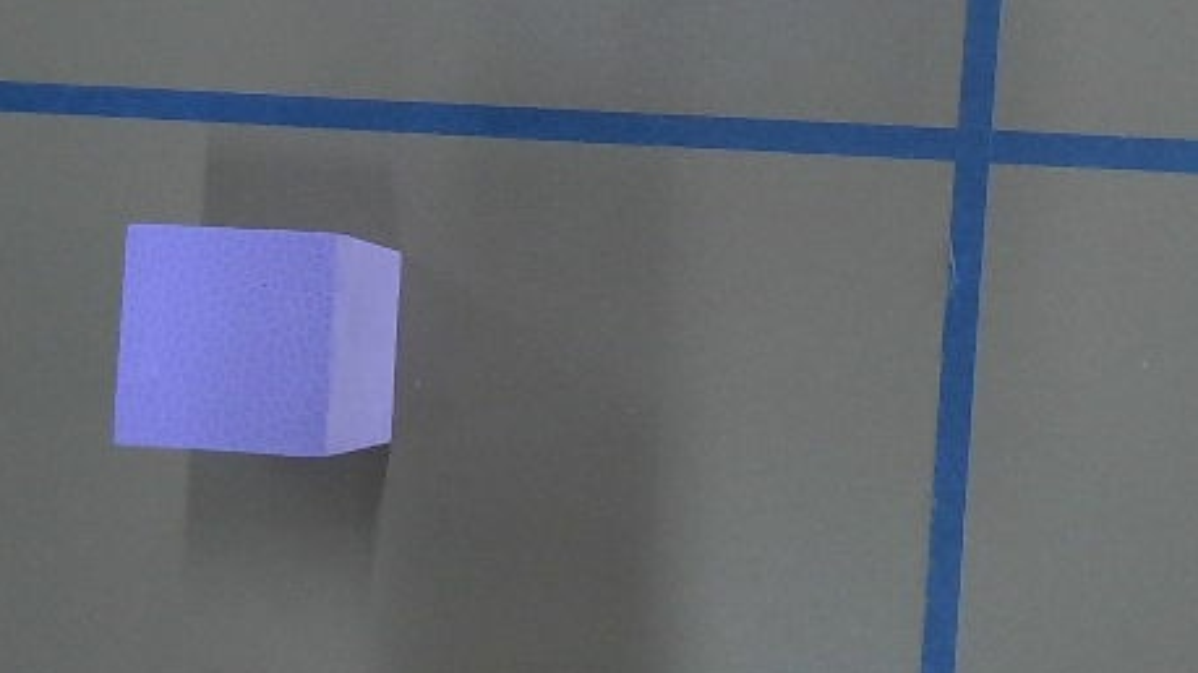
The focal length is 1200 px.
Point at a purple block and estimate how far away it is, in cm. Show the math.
Pixel: (254, 335)
Edge pixels: (120, 332), (393, 349)
Apparent size = √((393 - 120)² + (349 - 332)²) = 274 px
True size ≈ 7.9 cm
Depth = focal length × true size / apparent size = 1200 × 7.9 / 274 = 34.6 cm
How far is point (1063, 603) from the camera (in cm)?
36.0
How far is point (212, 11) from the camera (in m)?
0.39
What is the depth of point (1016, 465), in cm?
36.2
